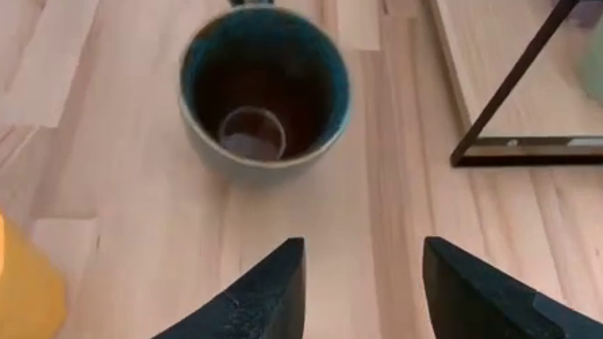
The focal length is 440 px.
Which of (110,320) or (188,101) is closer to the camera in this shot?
(188,101)

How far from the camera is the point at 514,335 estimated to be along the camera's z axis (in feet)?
0.202

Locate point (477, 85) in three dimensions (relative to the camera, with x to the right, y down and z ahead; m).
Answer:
(0.147, -0.070, 0.356)

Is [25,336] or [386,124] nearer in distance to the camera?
[25,336]

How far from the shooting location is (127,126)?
36.7 centimetres

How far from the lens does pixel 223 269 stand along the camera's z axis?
313 millimetres

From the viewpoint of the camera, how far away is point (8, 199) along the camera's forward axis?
0.330m

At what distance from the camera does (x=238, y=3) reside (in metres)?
0.287

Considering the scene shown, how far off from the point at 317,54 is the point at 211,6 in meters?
0.209

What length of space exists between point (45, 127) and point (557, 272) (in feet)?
1.381

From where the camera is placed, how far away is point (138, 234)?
32.2cm

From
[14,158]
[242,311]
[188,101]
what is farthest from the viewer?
[14,158]

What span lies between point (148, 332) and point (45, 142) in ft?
0.575

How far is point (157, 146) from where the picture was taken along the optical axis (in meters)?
0.359

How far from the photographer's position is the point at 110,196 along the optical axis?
336mm

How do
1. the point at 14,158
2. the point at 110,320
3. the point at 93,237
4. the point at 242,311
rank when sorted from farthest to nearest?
the point at 14,158
the point at 93,237
the point at 110,320
the point at 242,311

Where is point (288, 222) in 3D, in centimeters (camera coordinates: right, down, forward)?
(-0.9, 4.0, 33.4)

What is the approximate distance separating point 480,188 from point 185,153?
244 millimetres

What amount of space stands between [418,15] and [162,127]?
28.3cm

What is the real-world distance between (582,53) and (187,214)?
355 millimetres

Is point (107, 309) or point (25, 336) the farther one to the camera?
point (107, 309)

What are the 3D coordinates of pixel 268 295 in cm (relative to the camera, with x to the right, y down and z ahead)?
(-0.5, 2.1, 7.3)

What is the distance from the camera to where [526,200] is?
35.6 cm
